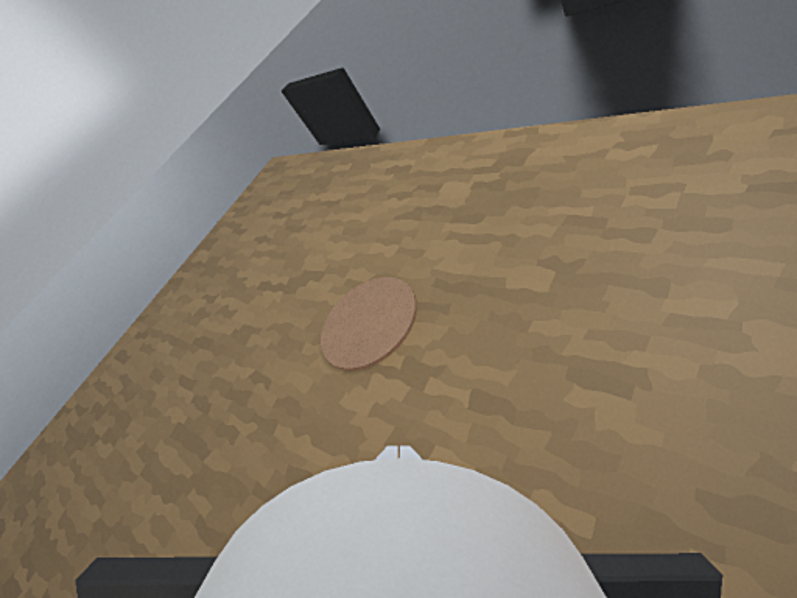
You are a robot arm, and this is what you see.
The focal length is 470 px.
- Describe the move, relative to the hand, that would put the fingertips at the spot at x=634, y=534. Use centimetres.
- right 11.4 cm, then down 8.1 cm, then forward 8.3 cm
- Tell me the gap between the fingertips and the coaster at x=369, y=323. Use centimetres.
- 27.3 cm
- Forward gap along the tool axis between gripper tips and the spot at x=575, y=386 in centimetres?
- 14.9 cm
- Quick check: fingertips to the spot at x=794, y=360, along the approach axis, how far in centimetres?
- 10.4 cm
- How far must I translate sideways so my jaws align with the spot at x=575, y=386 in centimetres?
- right 10.8 cm
